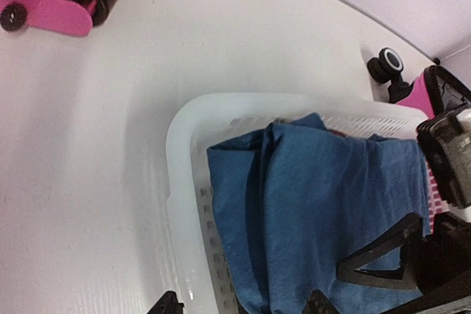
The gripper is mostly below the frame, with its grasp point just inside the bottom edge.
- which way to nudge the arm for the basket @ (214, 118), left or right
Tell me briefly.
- Left, as far as I can tell.
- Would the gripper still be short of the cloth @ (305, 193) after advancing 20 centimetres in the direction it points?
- No.
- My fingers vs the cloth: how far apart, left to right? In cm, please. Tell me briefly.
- Maybe 4.2 centimetres right.
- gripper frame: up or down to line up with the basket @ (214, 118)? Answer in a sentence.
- Shift up.
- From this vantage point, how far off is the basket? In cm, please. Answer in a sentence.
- I'd estimate 16.8 centimetres.
